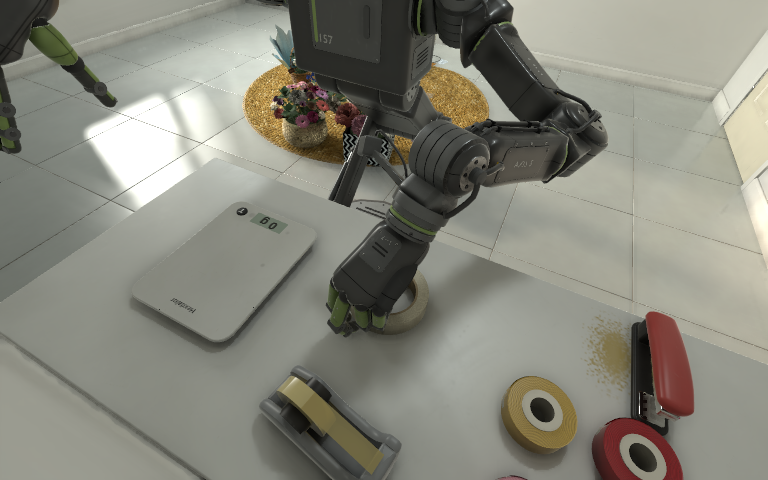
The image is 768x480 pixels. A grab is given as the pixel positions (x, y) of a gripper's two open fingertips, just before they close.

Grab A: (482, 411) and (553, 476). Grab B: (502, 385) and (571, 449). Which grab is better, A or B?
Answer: B

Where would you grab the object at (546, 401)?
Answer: [[505, 382], [568, 454]]

